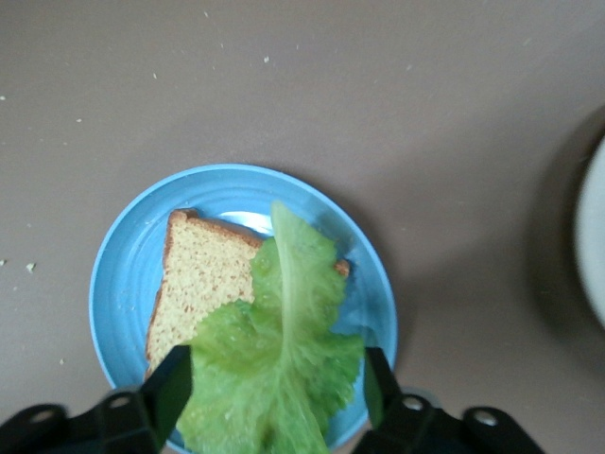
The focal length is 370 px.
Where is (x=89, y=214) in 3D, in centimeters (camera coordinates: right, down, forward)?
(-15.6, -1.0, 26.3)

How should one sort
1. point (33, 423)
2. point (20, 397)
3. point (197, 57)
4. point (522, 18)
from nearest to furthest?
point (33, 423), point (522, 18), point (197, 57), point (20, 397)

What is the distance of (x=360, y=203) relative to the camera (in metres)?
0.23

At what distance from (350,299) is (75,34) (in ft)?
0.84

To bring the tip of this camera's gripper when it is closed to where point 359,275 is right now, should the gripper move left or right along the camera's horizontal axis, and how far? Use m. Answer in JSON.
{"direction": "right", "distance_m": 0.043}

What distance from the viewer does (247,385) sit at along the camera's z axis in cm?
20.8

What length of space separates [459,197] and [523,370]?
0.371 ft

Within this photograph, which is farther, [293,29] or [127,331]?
[127,331]

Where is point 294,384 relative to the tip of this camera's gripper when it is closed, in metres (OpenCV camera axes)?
(0.005, 0.029, 0.043)

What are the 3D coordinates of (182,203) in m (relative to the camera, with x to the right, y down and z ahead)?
(-0.076, -0.015, 0.229)

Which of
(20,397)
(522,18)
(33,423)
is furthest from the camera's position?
(20,397)

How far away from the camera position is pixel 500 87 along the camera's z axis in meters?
0.21

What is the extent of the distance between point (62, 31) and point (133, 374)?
0.788 ft

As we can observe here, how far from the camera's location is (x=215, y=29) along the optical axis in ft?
0.76

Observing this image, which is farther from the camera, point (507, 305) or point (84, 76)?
point (84, 76)

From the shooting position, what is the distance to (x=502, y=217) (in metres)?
0.21

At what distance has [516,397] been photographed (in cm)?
22.4

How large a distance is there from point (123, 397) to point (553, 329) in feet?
0.75

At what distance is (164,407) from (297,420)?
0.11 meters

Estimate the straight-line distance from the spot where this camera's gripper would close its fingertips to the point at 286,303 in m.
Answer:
0.04

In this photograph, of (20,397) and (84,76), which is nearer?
(84,76)

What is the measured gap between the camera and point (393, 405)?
0.364ft

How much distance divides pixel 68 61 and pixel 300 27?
164 millimetres

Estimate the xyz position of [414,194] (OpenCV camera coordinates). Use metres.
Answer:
(0.066, -0.021, 0.222)

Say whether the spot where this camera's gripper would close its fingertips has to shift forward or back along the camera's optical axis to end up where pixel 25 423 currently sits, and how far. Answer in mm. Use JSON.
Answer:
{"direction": "back", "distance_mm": 65}

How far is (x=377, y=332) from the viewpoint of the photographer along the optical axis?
217mm

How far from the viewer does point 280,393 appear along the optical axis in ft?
0.68
